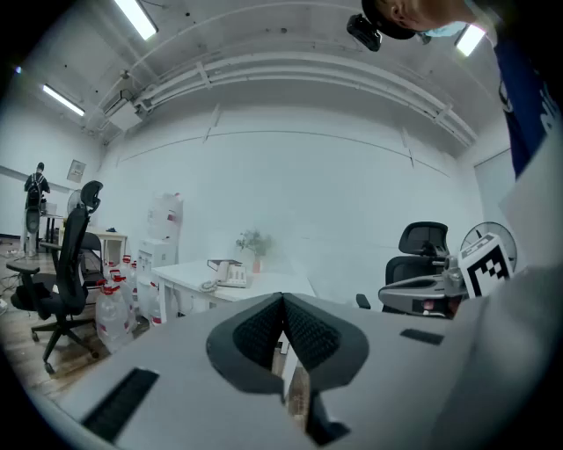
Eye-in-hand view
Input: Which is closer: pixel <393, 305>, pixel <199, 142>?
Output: Pixel <393, 305>.
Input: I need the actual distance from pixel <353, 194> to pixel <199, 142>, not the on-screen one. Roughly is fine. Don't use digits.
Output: One hundred eighty-five centimetres.
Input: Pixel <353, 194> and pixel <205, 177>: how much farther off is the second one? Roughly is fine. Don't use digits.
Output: Nineteen centimetres.
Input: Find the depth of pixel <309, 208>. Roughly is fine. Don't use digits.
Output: One hundred eleven centimetres.
